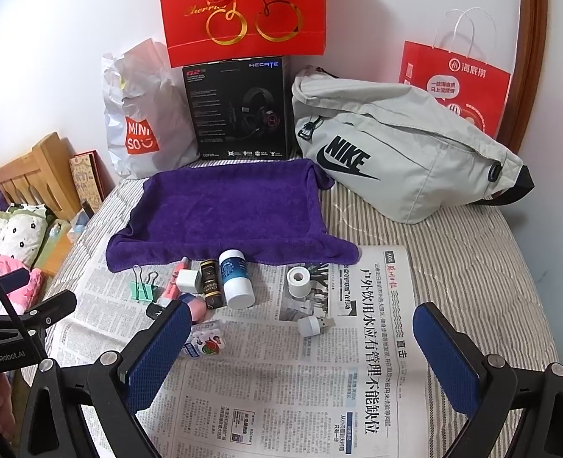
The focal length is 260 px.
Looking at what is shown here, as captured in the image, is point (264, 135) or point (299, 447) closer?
point (299, 447)

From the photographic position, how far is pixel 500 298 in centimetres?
28.0

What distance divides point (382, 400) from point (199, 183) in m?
0.48

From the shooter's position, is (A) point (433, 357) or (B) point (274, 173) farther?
(B) point (274, 173)

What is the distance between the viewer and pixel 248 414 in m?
0.23

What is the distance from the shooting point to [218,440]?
20.3cm

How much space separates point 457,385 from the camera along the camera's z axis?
60 millimetres

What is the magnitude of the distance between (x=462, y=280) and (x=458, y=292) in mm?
25

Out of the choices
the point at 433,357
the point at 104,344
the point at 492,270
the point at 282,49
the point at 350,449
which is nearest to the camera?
the point at 433,357

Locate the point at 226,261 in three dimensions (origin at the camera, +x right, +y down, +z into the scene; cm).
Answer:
(-7.3, 4.2, 33.9)

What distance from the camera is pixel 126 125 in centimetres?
46.8

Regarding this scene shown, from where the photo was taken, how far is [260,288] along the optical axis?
0.34 m

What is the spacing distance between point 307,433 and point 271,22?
58.1cm

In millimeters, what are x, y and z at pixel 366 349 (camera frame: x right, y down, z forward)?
(95, 138, 265)

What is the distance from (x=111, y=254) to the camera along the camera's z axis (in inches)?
14.51

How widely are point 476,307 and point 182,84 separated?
2.270ft

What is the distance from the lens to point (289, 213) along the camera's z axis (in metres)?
0.44

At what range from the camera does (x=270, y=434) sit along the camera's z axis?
8.20 inches

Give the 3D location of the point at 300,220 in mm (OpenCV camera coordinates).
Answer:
(31, -14, 422)

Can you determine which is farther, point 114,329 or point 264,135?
point 264,135

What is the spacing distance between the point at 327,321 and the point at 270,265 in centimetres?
11.6

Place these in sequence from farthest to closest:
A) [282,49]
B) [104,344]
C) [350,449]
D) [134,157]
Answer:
[134,157]
[282,49]
[104,344]
[350,449]

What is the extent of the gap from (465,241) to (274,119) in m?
0.43
